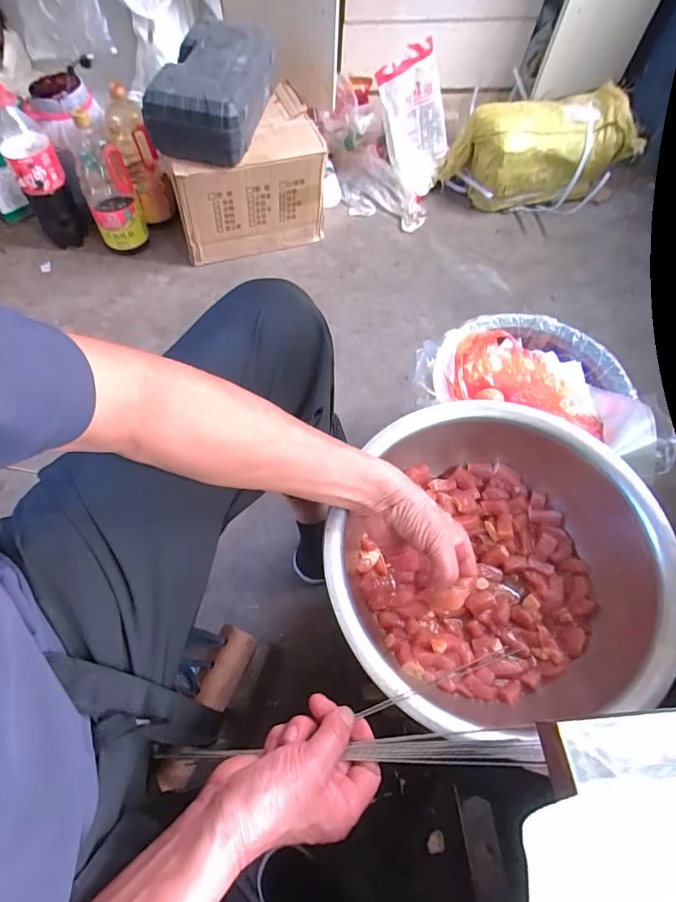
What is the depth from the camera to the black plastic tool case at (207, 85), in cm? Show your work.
Edges: (211, 20), (211, 167)
Real size across the line of sight ≈ 29.1 cm
Size in pixels = 167 − 20 = 147 px
Focal length ≈ 450 px
Depth = focal length × real size / size in pixels = 450 × 29.1 / 147 = 89.1 cm
